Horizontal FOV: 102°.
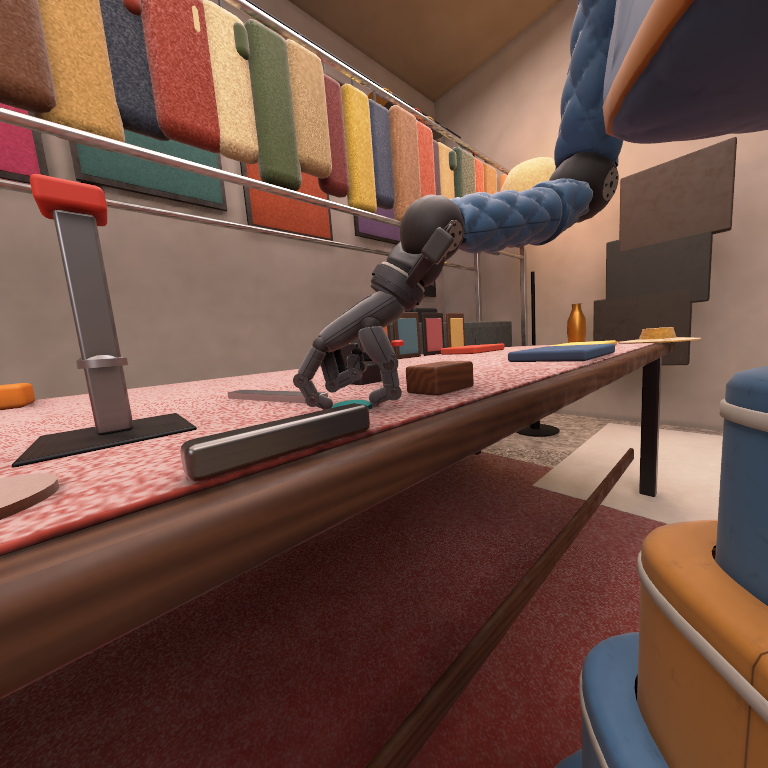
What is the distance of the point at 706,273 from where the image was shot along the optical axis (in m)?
1.992

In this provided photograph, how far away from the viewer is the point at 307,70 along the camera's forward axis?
4.682ft

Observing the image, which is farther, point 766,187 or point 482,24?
point 482,24

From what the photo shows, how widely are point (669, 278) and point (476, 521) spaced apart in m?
2.176

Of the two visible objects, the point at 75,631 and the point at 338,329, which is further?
the point at 338,329

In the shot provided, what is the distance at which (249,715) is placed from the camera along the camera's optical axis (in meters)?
0.702

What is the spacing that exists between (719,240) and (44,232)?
13.786ft

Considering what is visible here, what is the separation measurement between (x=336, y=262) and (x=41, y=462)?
288.2 centimetres

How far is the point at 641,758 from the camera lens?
25.0cm

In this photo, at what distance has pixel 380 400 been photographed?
0.358m

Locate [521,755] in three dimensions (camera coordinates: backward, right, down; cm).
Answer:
(-60.0, 26.7, 72.0)

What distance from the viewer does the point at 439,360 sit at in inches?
45.44

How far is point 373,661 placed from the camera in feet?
2.627

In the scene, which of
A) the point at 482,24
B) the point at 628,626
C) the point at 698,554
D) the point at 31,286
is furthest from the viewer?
the point at 482,24

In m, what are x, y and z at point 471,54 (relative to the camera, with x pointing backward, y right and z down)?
(-3.070, 0.868, -3.268)

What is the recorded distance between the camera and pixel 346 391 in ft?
1.735

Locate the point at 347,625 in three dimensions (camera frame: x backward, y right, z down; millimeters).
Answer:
(-910, -107, 710)

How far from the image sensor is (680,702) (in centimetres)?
23.0

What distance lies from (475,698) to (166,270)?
100.62 inches

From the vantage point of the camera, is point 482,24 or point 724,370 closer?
point 724,370

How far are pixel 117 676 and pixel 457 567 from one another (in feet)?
3.323

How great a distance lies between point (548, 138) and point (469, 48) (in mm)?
1222

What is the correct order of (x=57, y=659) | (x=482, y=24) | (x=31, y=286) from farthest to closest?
(x=482, y=24) → (x=31, y=286) → (x=57, y=659)
